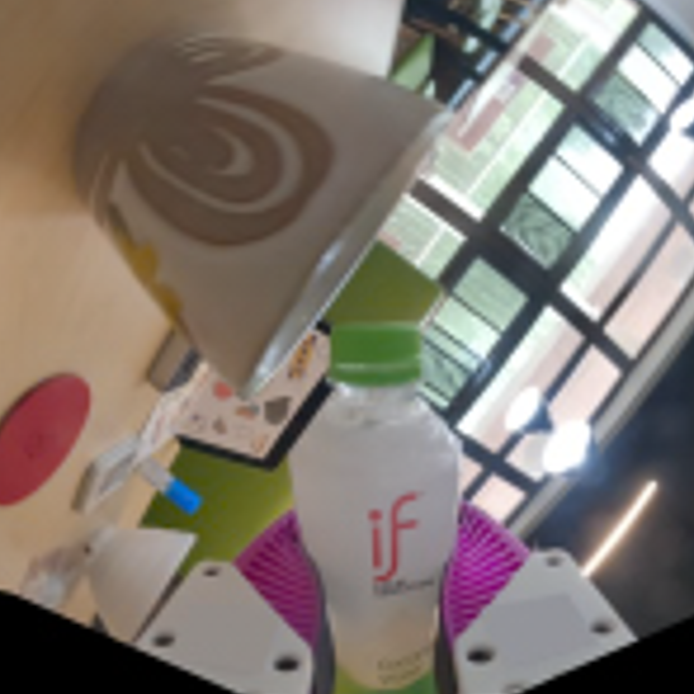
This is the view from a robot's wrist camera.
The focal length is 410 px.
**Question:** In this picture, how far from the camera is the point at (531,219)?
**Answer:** 2771 millimetres

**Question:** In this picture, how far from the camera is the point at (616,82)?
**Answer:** 2250 millimetres

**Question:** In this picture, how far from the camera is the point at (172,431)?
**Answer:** 482 millimetres

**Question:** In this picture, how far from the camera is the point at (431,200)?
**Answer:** 2911 millimetres

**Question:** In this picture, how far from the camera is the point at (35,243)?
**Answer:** 104 millimetres

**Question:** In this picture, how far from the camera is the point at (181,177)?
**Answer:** 91 millimetres

